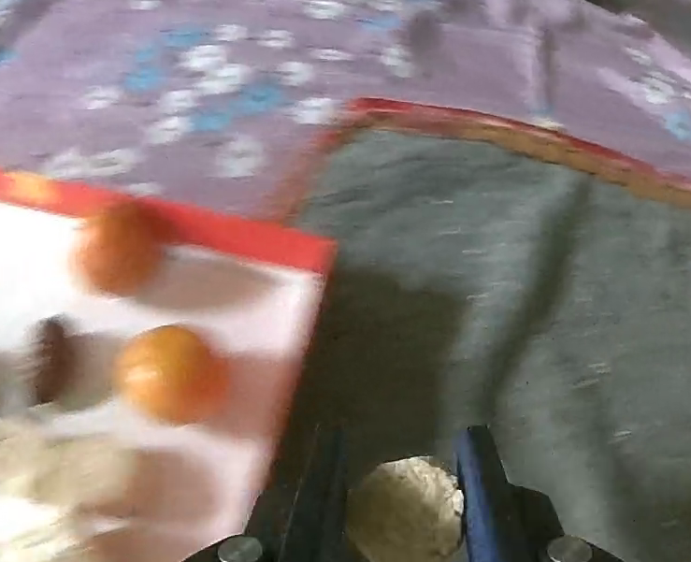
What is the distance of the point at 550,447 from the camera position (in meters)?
0.19

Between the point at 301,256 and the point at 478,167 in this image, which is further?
the point at 478,167

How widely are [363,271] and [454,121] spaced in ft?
0.32

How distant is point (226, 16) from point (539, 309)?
263 mm

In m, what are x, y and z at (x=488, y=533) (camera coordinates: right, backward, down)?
(0.022, -0.084, 0.040)

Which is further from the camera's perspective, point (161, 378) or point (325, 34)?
point (325, 34)

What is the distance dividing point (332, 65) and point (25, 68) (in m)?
0.20

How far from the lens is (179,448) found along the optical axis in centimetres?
17.6

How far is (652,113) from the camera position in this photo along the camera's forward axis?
0.30 m

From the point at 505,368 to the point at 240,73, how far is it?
0.693 feet

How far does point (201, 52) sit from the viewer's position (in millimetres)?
311

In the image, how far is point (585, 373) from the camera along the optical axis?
206 mm

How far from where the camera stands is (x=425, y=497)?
11.0 cm

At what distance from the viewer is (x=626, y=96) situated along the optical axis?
0.31 m

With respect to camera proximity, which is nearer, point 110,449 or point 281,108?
point 110,449

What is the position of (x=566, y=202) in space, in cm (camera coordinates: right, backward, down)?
(9.9, -24.6, -3.6)

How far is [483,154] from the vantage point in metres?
0.26
